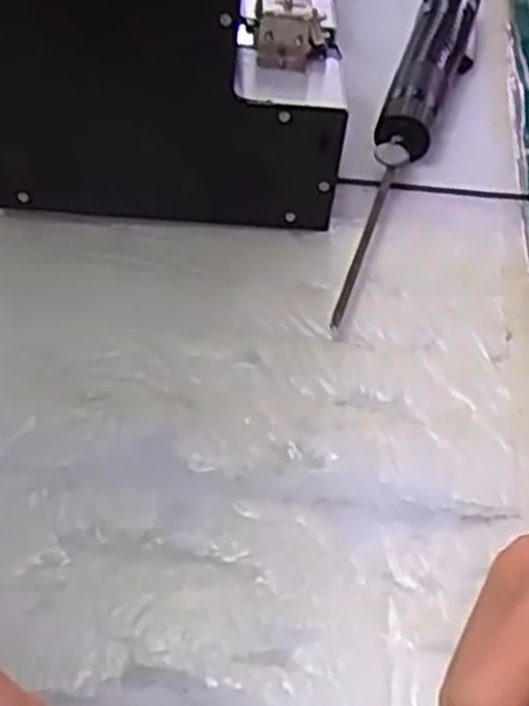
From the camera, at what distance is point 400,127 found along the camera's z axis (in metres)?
0.516

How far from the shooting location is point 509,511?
14.51 inches

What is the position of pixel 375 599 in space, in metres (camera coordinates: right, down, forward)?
(0.040, 0.089, 0.342)

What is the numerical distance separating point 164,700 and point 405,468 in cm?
13.1

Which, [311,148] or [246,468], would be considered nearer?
[246,468]

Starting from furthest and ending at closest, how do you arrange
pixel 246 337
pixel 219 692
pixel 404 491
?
1. pixel 246 337
2. pixel 404 491
3. pixel 219 692

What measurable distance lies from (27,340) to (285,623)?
17.3 centimetres

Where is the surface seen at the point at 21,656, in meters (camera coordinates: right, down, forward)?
(-0.080, 0.100, 0.321)

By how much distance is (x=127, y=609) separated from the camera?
1.093ft

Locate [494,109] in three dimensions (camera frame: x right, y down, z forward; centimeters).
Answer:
(14.7, -15.5, 58.0)

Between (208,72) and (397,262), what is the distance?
5.23 inches

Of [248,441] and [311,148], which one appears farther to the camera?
[311,148]

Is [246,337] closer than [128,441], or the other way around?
[128,441]

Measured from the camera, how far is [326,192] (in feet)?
1.537

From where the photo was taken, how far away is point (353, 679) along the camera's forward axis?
0.320 metres

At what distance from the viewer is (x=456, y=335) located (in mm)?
437

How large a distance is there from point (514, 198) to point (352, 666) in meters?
0.290

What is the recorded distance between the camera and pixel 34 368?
1.336 feet

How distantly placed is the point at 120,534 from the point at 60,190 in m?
0.192

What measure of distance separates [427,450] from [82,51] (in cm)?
23.3

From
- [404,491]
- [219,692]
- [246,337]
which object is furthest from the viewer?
[246,337]

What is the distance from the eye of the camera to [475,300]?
1.495ft

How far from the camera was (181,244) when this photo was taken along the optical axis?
0.474m
